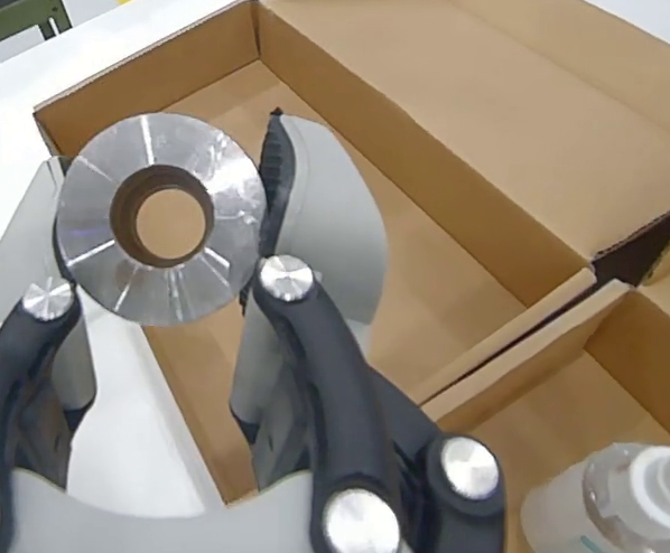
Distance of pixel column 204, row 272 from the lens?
about 104mm
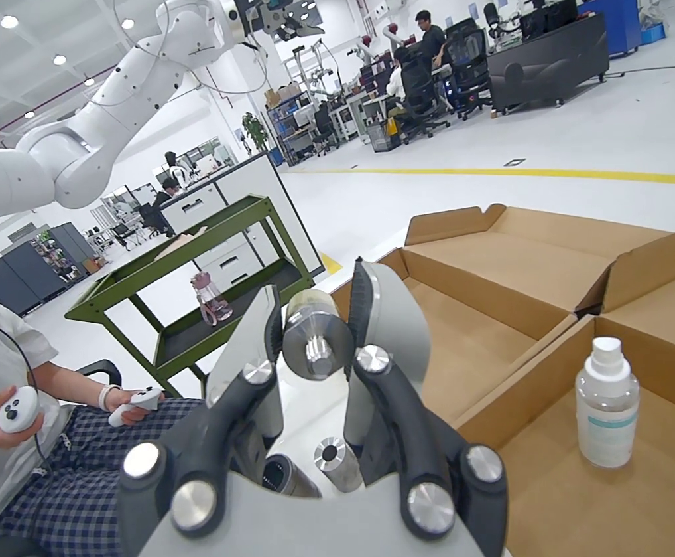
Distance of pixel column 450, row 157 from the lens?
about 3274mm
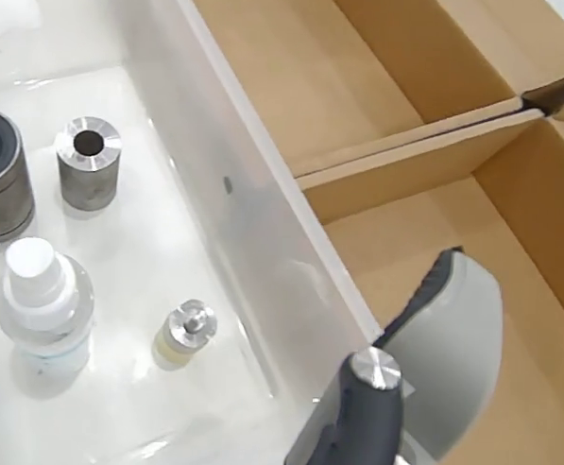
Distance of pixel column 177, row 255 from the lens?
about 288mm
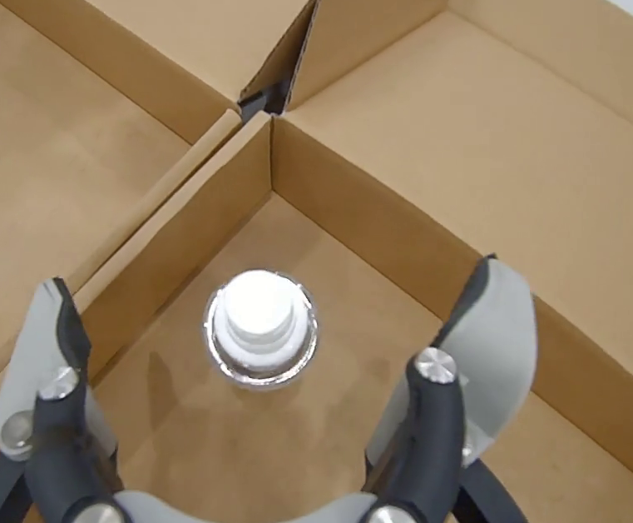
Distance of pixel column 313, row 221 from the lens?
about 240mm
